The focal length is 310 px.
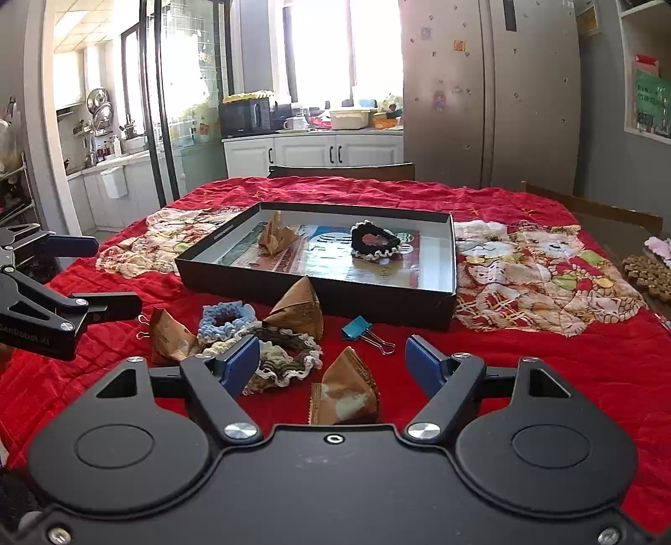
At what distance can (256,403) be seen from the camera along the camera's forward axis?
21.5 centimetres

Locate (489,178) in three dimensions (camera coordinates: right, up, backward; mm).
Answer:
(757, 416, -1347)

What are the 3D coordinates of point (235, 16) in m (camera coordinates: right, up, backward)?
(-0.831, 2.091, -1.914)

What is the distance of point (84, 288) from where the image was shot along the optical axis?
0.38 metres

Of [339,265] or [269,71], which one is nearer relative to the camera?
[339,265]

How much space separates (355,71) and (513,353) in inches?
93.09

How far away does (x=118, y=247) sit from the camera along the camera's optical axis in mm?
490

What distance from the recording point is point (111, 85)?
2.71 m

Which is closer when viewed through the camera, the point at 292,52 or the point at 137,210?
the point at 292,52

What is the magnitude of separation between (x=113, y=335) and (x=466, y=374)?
0.35m

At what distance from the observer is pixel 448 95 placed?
1241 mm

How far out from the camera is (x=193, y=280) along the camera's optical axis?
35.5 cm

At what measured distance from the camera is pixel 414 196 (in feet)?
2.06

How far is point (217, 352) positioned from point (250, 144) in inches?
84.43

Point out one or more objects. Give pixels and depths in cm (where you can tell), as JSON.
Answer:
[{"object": "black shallow box", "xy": [319, 294], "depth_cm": 30.0}, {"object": "blue scrunchie", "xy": [222, 319]}, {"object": "brown-and-cream scrunchie", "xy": [285, 352], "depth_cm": 25.0}, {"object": "black scrunchie", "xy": [373, 241], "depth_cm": 41.6}, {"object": "fridge", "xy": [491, 88], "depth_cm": 114.9}, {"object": "blue binder clip", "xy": [361, 329], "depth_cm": 28.0}]

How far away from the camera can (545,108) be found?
3.559 ft

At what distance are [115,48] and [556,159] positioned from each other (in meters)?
4.61

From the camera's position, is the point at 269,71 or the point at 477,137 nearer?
the point at 477,137
